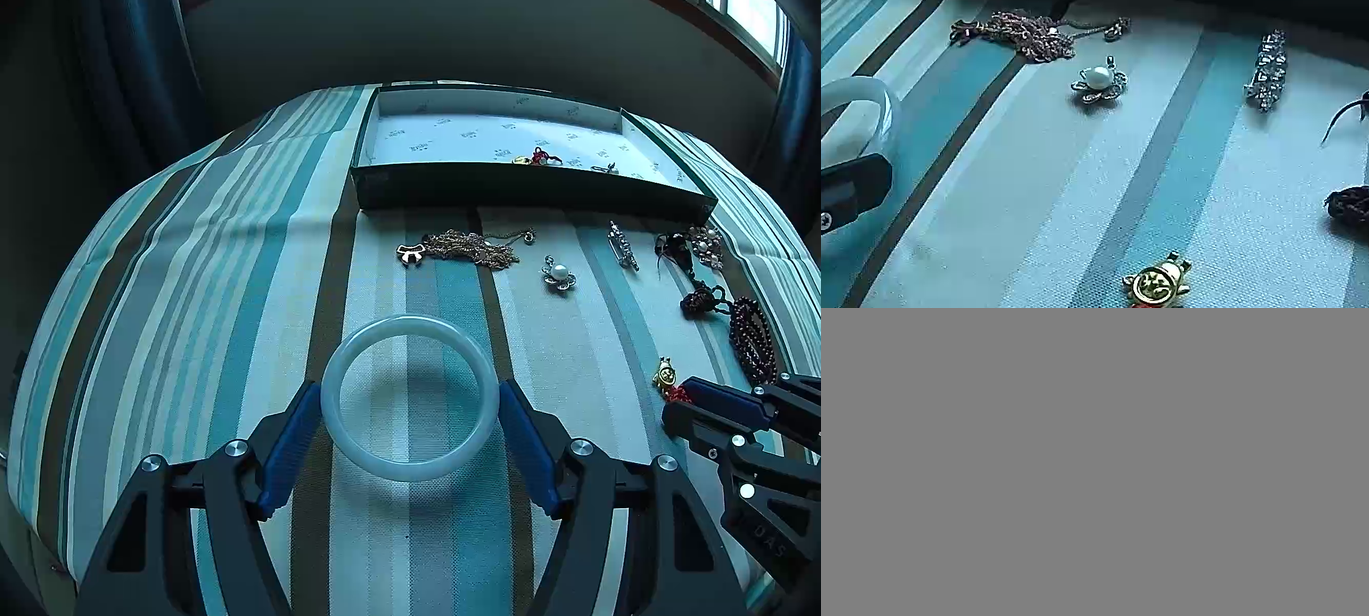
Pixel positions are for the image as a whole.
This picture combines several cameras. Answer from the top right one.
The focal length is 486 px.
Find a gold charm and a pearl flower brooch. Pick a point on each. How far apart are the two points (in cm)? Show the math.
Gold charm: at (1159, 282), depth ≈ 13.5 cm
Pearl flower brooch: at (1098, 83), depth ≈ 17.9 cm
Gap in the image plane ≈ 7.1 cm
Depth gap = 17.9 - 13.5 = 4.4 cm
Total distance = √(gap in the image plane² + depth gap²) = √(7.1² + 4.4²) = 8.4 cm
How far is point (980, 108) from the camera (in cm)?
18.7
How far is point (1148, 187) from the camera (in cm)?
15.8
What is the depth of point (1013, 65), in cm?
20.0
